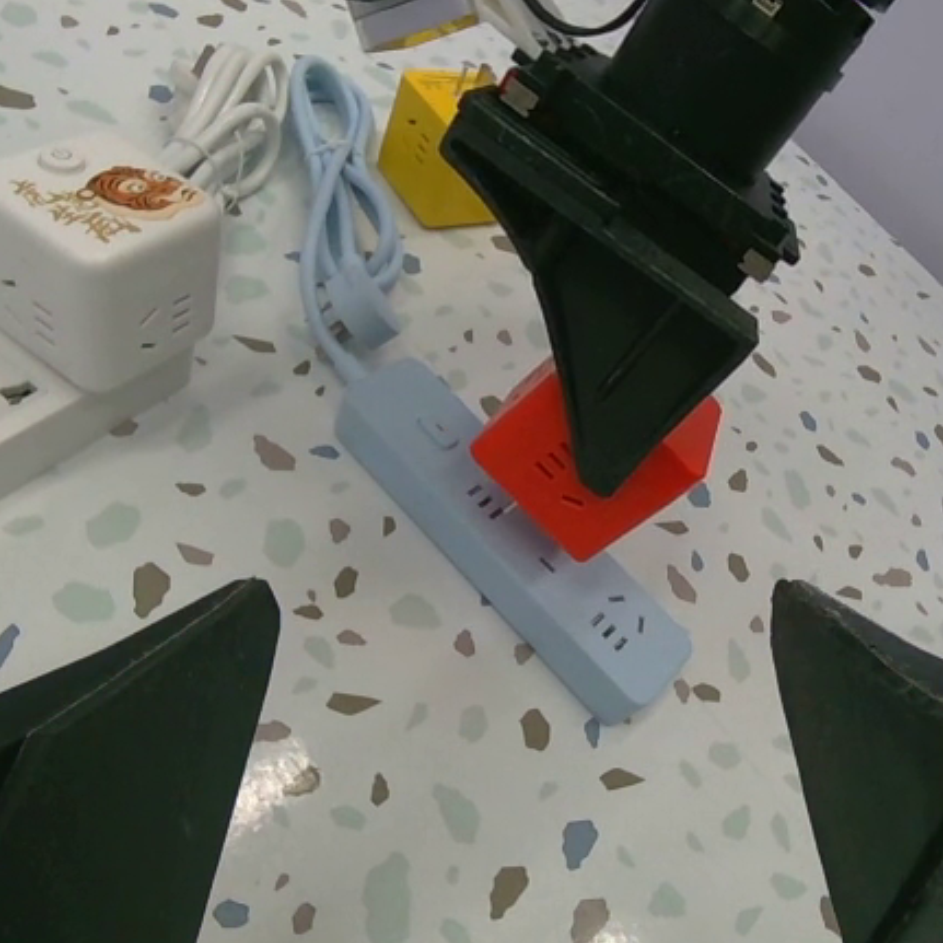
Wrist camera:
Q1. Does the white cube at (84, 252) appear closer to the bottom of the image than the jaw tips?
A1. No.

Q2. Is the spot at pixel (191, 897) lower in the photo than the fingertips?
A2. Yes.

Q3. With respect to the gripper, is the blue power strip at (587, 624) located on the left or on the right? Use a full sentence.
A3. To reach the blue power strip at (587, 624), the hand has to go right.

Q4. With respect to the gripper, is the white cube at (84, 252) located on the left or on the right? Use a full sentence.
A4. To reach the white cube at (84, 252), the hand has to go left.

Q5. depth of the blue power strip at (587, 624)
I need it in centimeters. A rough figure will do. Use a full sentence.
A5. The estimated depth of the blue power strip at (587, 624) from the camera is 33 centimeters.

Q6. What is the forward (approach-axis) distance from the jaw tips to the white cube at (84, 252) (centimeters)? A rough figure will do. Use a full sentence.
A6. The approach depth from the fingertips to the white cube at (84, 252) is about 13 centimeters.

